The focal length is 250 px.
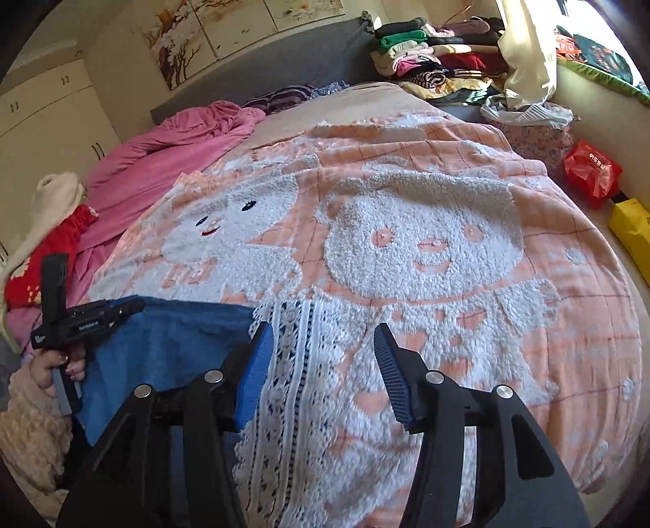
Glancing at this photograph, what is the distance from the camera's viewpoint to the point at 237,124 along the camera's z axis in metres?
1.036

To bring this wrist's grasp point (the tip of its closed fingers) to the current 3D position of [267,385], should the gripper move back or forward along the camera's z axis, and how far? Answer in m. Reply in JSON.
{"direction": "forward", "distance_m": 0.023}

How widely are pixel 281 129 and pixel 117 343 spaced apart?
0.935 m

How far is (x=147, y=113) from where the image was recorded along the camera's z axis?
1.732 meters

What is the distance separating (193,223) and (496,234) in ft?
1.647

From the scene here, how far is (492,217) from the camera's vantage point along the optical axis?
0.209 meters

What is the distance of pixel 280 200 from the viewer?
1.249 ft

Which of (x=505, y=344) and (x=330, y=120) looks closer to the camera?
(x=505, y=344)

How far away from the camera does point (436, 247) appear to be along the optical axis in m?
0.209

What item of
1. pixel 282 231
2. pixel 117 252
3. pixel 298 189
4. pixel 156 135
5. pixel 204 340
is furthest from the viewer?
pixel 156 135

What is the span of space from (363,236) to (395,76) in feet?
5.248

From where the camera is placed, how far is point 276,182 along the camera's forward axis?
1.339ft

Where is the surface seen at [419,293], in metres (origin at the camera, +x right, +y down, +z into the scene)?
(0.076, 0.020, 0.185)

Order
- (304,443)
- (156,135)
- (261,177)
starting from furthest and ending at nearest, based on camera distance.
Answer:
1. (156,135)
2. (261,177)
3. (304,443)

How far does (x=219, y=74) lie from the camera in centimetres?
152.7

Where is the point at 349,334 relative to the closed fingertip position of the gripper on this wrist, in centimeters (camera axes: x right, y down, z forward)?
(1.9, 1.4, 5.4)

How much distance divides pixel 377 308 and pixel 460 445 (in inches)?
5.70

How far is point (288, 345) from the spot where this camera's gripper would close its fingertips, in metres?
0.044

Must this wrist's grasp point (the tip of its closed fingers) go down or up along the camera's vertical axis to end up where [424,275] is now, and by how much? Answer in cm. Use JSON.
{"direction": "up", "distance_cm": 2.9}

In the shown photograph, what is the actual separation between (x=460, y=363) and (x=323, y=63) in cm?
210.1

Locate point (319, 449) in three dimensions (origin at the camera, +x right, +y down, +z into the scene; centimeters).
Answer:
(-0.2, 10.9, 12.0)

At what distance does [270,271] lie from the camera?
10.30 inches

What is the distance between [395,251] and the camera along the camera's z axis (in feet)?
0.709

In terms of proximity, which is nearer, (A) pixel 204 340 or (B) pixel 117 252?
(A) pixel 204 340

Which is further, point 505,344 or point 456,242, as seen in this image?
point 456,242

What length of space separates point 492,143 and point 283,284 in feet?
1.299

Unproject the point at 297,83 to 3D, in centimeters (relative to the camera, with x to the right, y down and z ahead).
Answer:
(-20.1, -144.6, 156.3)
